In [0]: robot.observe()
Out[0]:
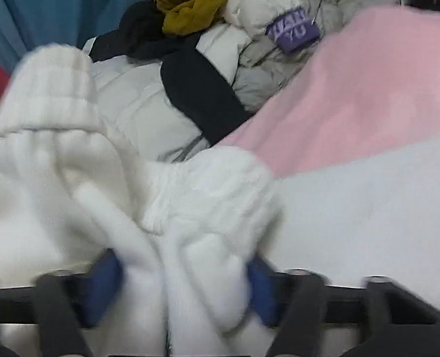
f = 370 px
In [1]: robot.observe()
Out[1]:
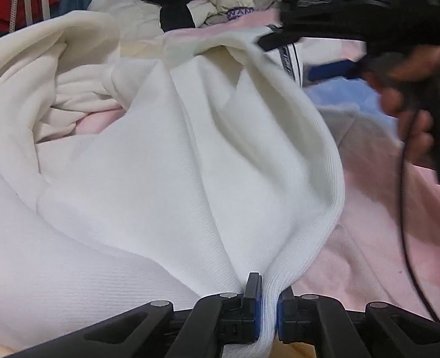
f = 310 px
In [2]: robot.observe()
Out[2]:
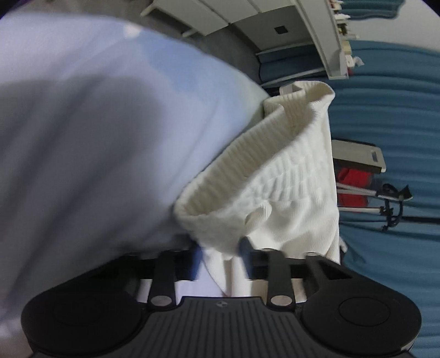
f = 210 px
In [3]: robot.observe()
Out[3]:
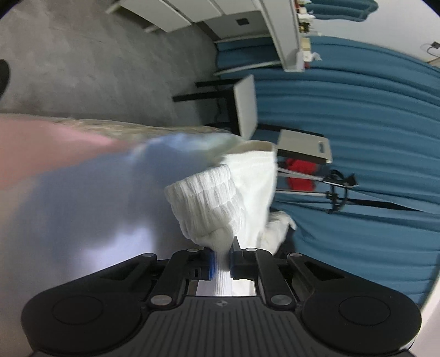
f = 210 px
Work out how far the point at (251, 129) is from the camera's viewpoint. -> about 1388 millimeters
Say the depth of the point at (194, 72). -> about 1378 millimeters
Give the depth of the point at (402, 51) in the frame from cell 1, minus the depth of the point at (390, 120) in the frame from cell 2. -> -918 millimeters
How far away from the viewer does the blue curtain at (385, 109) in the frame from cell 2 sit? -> about 1149 millimeters
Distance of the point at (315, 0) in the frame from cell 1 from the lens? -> about 221 millimeters
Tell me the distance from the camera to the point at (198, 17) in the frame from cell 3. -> about 760 millimeters
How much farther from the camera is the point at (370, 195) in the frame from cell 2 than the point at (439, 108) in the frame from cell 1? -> 920 millimeters
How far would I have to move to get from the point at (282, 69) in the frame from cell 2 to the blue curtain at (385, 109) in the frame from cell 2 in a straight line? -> about 981 millimeters
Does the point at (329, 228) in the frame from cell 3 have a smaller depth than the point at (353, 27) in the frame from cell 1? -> nope
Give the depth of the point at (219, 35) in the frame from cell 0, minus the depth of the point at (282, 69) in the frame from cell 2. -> -801 millimeters
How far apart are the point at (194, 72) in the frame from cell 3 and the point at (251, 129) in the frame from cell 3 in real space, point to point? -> about 627 millimeters
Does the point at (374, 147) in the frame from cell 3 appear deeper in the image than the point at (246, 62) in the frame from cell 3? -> nope
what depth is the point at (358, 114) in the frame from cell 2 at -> about 1300 millimeters
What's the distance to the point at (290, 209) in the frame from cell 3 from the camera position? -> about 1756 millimeters
